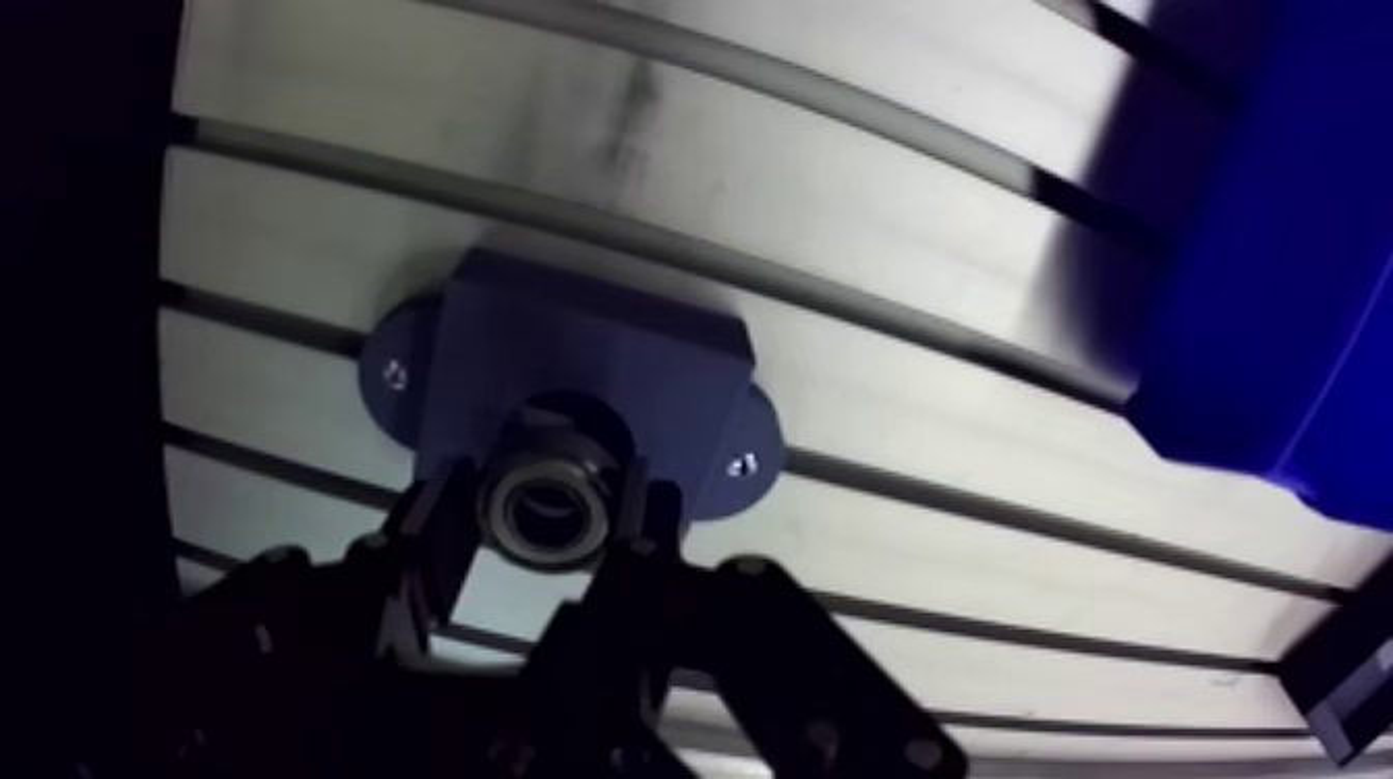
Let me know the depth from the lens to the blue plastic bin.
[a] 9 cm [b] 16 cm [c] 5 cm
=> b
